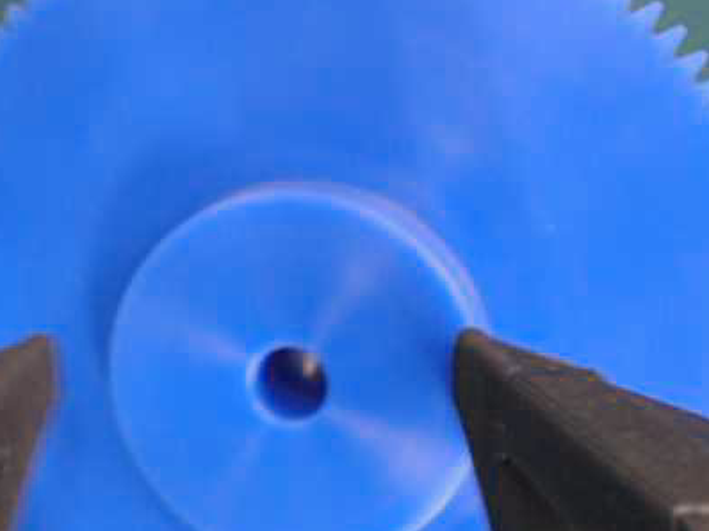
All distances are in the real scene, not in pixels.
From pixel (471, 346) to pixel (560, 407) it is 0.030m.
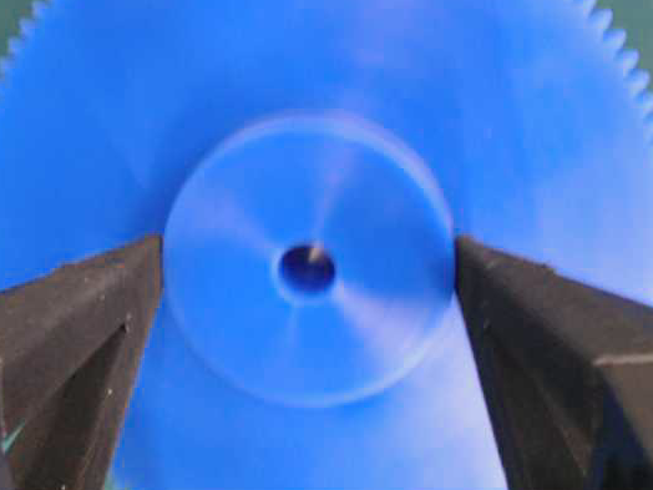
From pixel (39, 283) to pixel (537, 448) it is 0.084m.
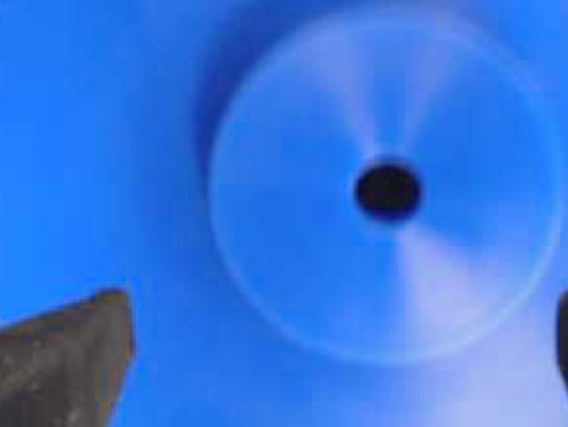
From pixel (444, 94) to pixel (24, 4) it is 0.074m.
